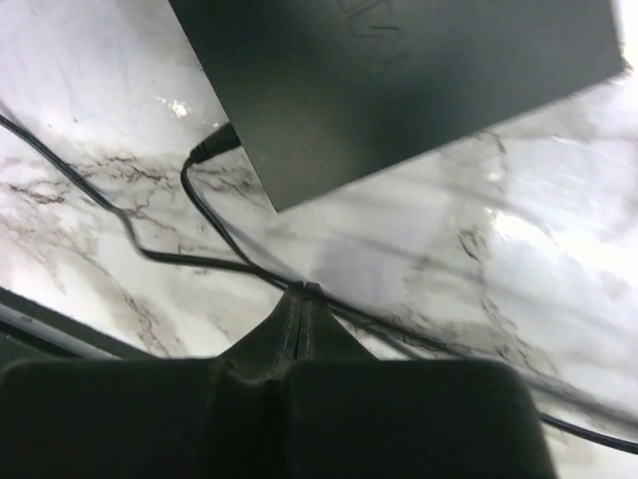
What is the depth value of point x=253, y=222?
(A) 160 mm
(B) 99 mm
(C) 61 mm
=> A
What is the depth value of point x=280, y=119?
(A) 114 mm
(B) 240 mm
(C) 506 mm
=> A
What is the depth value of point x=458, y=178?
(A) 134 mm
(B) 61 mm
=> A
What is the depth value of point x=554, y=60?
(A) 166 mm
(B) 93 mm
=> B
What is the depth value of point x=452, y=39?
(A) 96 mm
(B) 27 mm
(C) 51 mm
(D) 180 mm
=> A
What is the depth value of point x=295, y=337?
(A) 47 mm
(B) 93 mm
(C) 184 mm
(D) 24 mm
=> B
